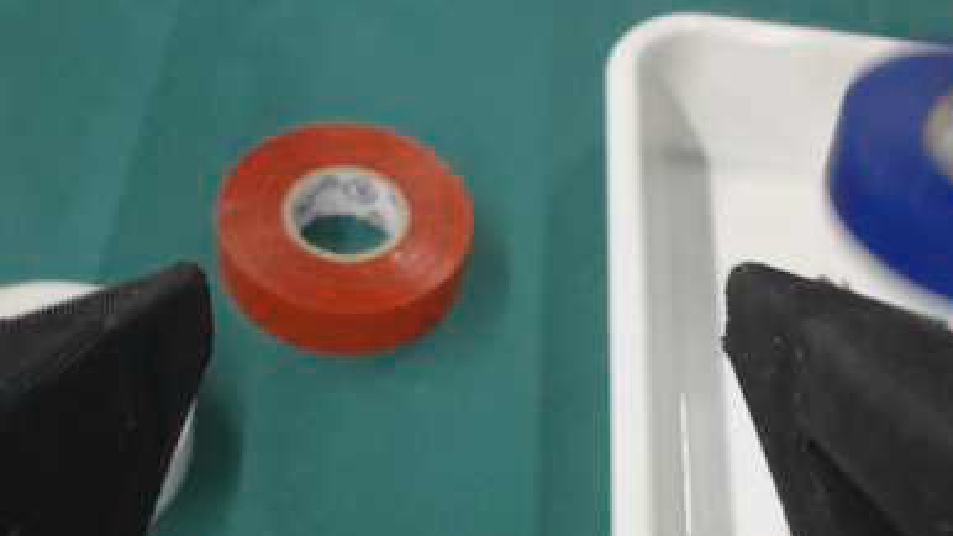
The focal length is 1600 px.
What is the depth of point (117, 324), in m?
0.127
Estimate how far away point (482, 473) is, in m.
0.427
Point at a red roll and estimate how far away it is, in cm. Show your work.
Position in the image: (356, 302)
Edge pixels: (218, 238), (470, 238)
Size in the image = 470 − 218 = 252 px
Physical size ≈ 7.0 cm
Distance from the camera = focal length × physical size / size in the image = 1600 × 7.0 / 252 = 44.4 cm
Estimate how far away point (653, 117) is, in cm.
49.2
